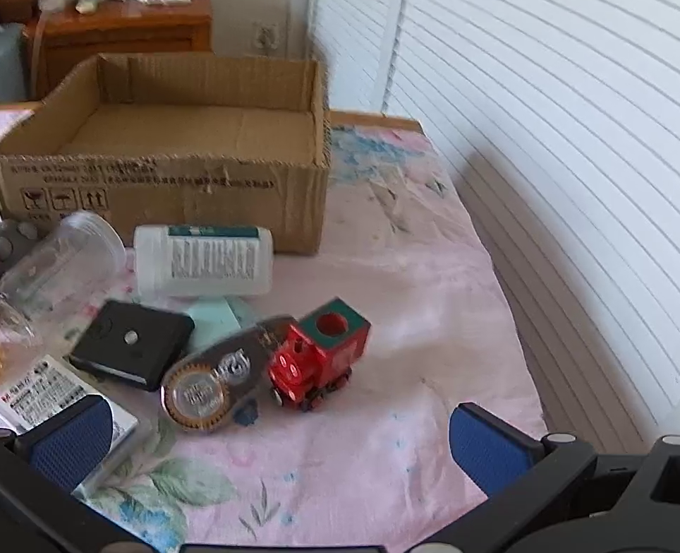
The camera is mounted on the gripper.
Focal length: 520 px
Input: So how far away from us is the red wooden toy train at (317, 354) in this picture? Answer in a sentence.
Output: The distance from the camera to the red wooden toy train at (317, 354) comes out to 268mm.
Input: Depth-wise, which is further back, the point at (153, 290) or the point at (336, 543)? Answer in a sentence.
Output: Of the two, the point at (153, 290) and the point at (336, 543), the farther is the point at (153, 290).
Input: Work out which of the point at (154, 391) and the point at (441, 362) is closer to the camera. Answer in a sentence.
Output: The nearer to the camera, of the point at (154, 391) and the point at (441, 362), is the point at (154, 391).
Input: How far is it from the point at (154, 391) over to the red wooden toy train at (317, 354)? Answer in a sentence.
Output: Taking depth into account, the point at (154, 391) and the red wooden toy train at (317, 354) are 92mm apart.
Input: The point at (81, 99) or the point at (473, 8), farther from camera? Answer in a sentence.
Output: Out of the point at (81, 99) and the point at (473, 8), the one further from the camera is the point at (473, 8).
